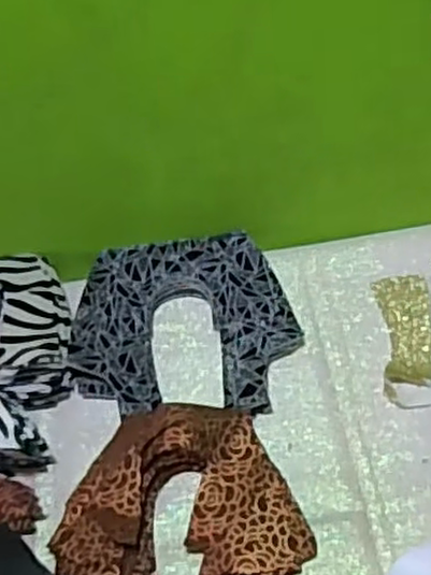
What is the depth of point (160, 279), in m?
0.68
